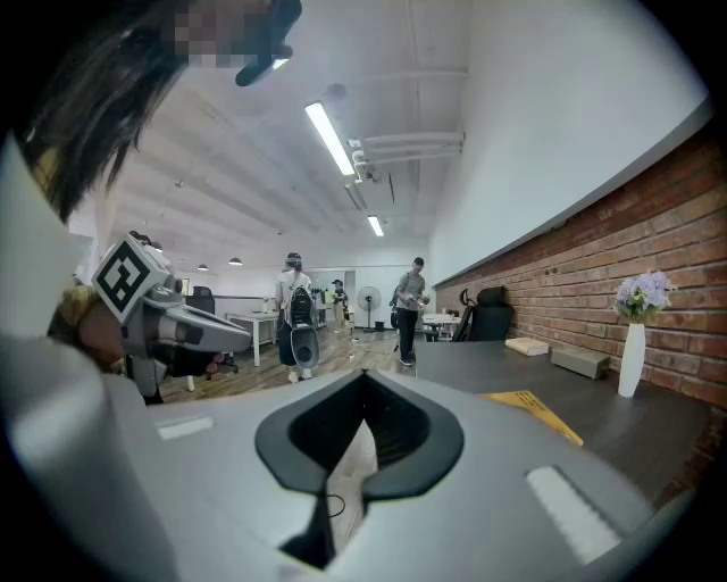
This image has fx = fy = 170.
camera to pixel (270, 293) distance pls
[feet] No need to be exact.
17
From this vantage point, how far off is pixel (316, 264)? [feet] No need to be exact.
18
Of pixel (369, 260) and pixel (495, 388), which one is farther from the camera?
pixel (369, 260)
